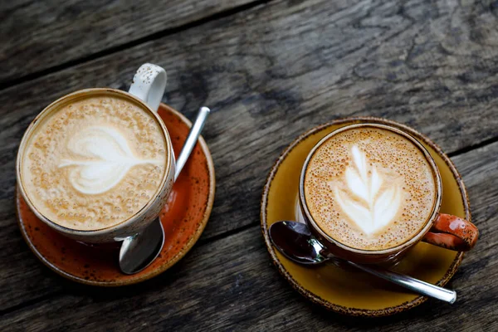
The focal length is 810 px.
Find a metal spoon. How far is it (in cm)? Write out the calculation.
Position in the image: (318, 254)
Edges: (268, 232), (456, 299)
Span in pixels = sqrt((456 - 268)**2 + (299 - 232)**2) = 200 px
Real span ~ 13.4 cm
Depth = focal length * real span / span in pixels = 810 * 13.4 / 200 = 54.3 cm
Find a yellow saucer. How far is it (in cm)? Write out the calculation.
Position in the image: (357, 281)
Edges: (264, 188), (446, 281)
Span in pixels = sqrt((446 - 264)**2 + (281 - 188)**2) = 204 px
Real span ~ 13.8 cm
Depth = focal length * real span / span in pixels = 810 * 13.8 / 204 = 54.8 cm
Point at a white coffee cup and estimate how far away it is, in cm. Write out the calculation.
Position in the image: (147, 101)
Edges: (84, 241), (148, 63)
Span in pixels = sqrt((148 - 84)**2 + (241 - 63)**2) = 189 px
Real span ~ 12.4 cm
Depth = focal length * real span / span in pixels = 810 * 12.4 / 189 = 53.1 cm
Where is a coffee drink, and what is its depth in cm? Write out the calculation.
Position in the image: (93, 161)
Edges: (26, 194), (161, 129)
Span in pixels = sqrt((161 - 26)**2 + (194 - 129)**2) = 150 px
Real span ~ 9.8 cm
Depth = focal length * real span / span in pixels = 810 * 9.8 / 150 = 52.9 cm
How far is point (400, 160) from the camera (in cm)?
52.3
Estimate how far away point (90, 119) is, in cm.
54.1
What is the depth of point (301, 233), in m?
0.542
